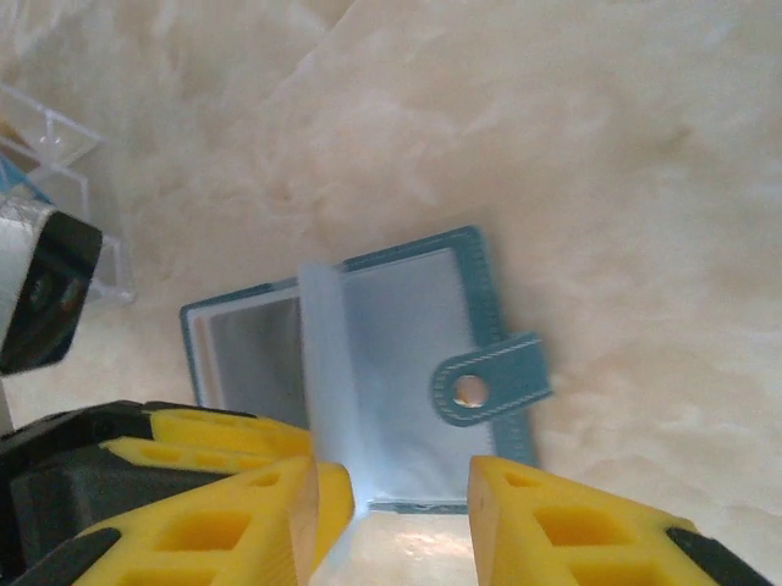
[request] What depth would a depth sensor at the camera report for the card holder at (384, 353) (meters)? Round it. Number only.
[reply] 0.19
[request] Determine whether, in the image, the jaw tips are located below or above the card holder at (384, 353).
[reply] below
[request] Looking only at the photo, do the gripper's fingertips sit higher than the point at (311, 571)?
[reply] yes
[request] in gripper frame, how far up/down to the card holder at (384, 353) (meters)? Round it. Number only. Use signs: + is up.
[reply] -0.03
